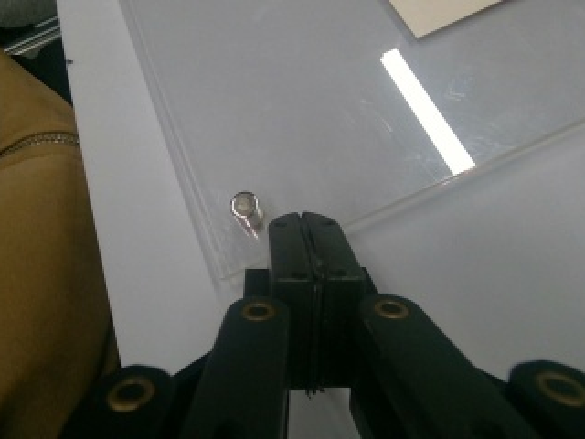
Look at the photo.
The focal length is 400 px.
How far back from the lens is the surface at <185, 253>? 6.5 inches
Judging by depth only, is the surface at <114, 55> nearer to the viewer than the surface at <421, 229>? no
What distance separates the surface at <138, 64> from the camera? 7.8 inches
